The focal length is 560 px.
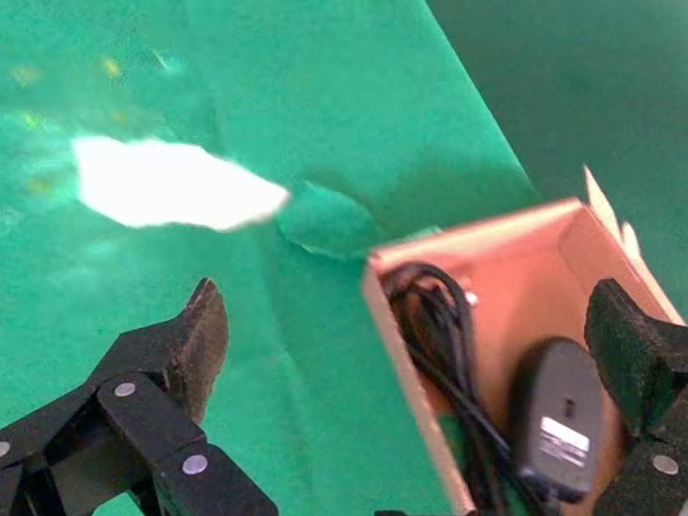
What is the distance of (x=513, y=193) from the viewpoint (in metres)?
0.505

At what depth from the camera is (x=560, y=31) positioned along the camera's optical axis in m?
1.988

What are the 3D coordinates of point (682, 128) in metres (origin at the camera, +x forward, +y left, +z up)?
(1.776, -1.110, 0.424)

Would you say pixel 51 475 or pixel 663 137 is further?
pixel 663 137

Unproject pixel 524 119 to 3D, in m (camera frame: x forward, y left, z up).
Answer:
(1.702, -0.559, 0.427)

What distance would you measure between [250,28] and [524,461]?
482 millimetres

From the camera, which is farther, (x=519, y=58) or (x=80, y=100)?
(x=519, y=58)

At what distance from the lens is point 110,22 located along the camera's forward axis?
0.552m

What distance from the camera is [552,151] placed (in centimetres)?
164.1

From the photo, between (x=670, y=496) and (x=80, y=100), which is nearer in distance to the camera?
(x=670, y=496)

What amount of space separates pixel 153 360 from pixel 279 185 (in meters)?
0.369

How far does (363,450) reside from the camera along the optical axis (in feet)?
1.155

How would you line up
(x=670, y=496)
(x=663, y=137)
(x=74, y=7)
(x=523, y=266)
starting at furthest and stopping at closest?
(x=663, y=137)
(x=74, y=7)
(x=523, y=266)
(x=670, y=496)

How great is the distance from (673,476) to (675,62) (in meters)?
2.354

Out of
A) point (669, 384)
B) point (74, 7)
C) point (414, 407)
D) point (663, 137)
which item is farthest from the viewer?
point (663, 137)

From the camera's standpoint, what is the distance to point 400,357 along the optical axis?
36.6cm

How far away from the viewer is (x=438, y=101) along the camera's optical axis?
0.562m

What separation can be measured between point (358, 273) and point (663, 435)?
349 millimetres

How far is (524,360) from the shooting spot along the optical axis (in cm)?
40.1

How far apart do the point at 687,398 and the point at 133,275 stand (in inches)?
14.75

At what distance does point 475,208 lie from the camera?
489mm

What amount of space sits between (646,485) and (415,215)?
1.328 feet

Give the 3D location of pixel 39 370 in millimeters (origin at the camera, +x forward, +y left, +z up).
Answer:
(356, 191, -71)
